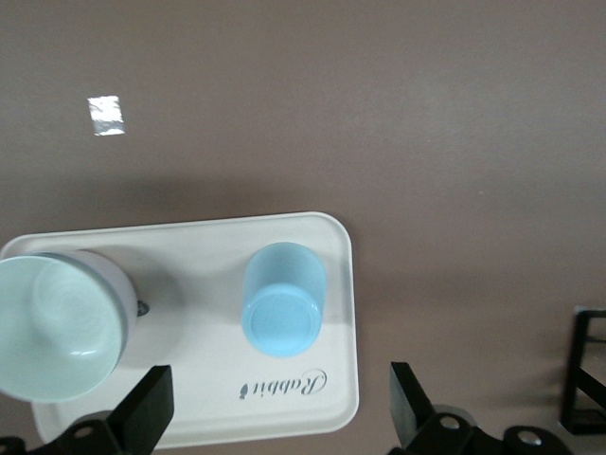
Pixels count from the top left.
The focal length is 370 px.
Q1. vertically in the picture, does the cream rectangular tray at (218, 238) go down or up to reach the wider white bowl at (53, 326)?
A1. down

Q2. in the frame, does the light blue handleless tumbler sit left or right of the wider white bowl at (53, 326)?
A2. right

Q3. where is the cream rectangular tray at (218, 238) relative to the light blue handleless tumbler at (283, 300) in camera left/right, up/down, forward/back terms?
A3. 6.3 centimeters to the left, 4.1 centimeters up and 7.6 centimeters forward

